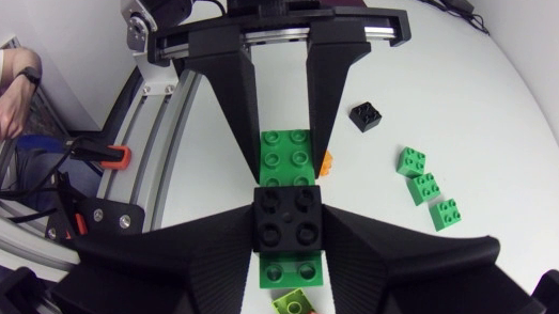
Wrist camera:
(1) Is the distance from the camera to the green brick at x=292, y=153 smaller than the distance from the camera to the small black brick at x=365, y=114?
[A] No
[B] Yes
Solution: B
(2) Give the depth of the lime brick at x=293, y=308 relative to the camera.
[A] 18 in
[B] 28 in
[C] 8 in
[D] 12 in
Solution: C
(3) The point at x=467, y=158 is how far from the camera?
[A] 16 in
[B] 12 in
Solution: B
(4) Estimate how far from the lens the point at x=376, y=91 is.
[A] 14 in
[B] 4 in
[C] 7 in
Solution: A
